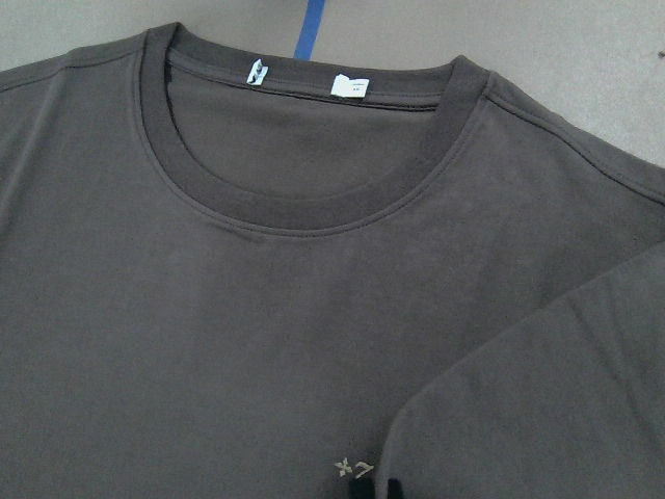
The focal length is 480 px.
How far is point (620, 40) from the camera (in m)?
0.250
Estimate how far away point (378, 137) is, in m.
0.255
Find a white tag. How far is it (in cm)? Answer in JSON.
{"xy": [345, 87], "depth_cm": 26.4}
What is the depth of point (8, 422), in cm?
24.3
